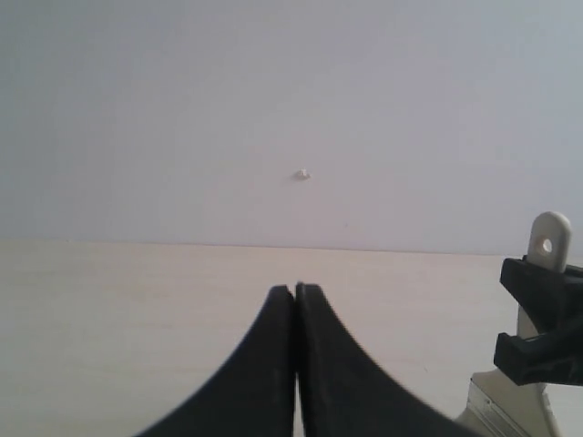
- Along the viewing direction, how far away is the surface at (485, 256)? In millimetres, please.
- Around 779 mm.
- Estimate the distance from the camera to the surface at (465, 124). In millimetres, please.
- Around 667 mm.
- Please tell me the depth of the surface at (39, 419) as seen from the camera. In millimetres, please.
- Around 365 mm.
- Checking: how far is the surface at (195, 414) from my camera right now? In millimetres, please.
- Around 64 mm.
